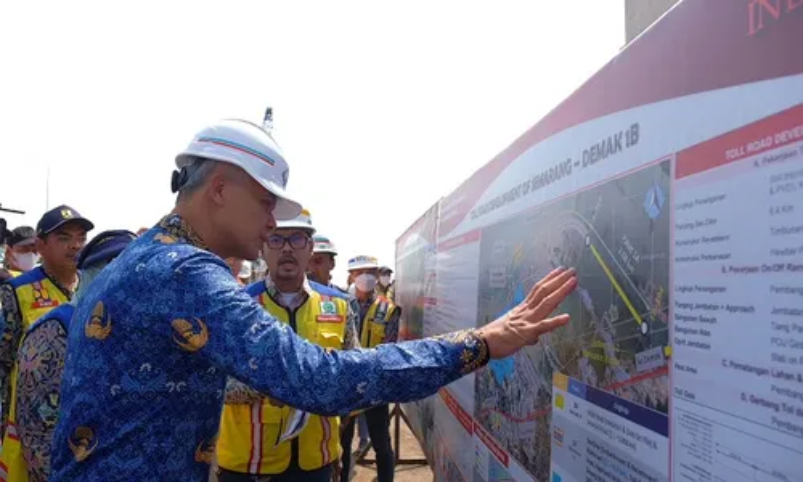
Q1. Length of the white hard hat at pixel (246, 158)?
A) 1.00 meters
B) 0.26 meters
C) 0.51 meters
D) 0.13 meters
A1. B

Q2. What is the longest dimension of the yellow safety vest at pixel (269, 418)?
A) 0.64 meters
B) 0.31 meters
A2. A

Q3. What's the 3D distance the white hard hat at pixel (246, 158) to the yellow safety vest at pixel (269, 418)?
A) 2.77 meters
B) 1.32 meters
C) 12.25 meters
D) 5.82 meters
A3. B

